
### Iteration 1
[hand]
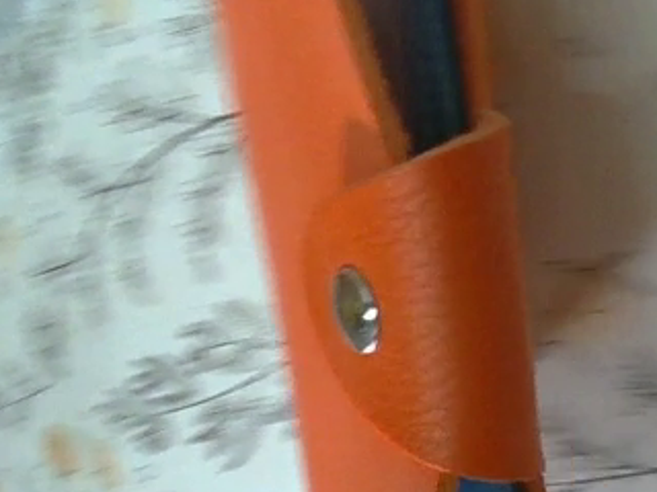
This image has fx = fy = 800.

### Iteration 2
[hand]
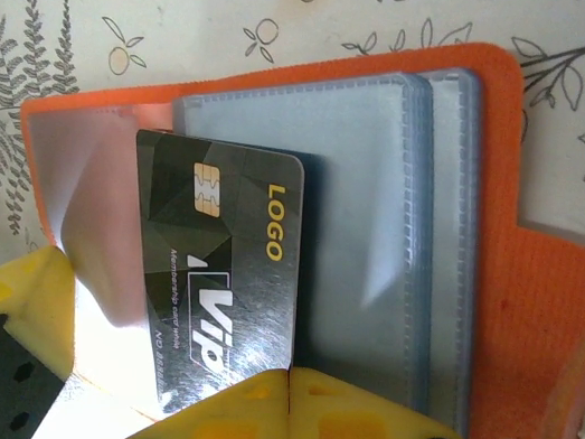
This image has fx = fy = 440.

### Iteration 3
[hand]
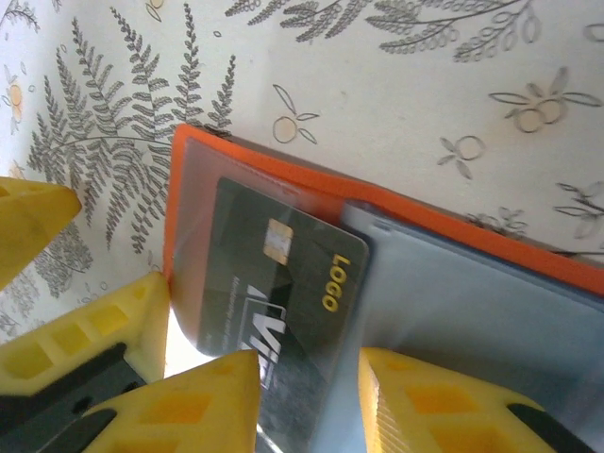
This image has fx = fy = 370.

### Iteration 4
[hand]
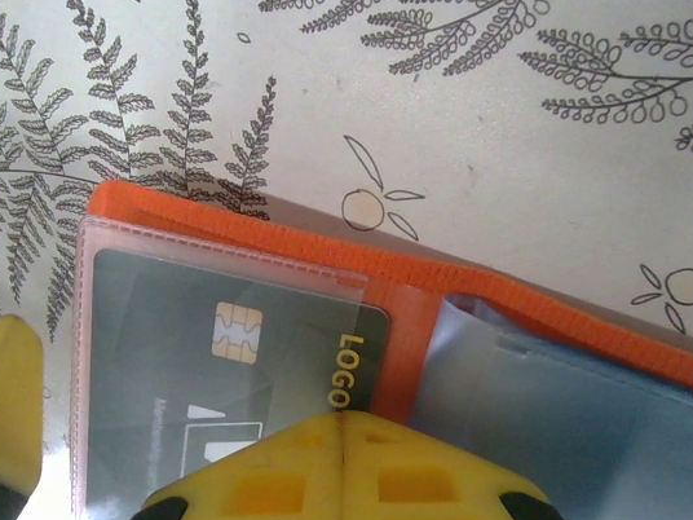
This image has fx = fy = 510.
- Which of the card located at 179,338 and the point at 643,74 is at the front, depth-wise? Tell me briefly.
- Closer: the point at 643,74
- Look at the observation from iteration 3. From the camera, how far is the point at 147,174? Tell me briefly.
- 149 mm.
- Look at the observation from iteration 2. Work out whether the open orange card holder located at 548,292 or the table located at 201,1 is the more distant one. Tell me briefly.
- The table.
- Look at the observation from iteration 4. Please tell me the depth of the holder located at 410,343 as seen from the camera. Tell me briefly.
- 88 mm from the camera.
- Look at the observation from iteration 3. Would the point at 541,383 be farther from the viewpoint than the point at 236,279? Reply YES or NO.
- NO
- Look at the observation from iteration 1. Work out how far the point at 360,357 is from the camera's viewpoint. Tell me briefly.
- That's 91 mm.
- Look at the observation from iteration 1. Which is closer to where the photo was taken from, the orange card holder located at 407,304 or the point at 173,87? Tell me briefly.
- Going with the orange card holder located at 407,304.
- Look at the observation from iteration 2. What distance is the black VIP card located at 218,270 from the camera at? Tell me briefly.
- Depth: 101 mm.
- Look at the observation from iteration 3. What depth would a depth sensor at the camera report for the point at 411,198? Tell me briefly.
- Around 94 mm.
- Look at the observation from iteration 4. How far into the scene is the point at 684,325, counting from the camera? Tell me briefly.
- 75 mm.
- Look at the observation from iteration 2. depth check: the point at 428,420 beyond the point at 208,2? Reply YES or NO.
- NO
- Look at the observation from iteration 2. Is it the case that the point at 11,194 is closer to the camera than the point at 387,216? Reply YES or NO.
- NO
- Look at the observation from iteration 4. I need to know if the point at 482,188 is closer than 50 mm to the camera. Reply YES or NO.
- NO
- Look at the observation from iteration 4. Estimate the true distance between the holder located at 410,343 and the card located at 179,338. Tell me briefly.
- 44 mm or so.
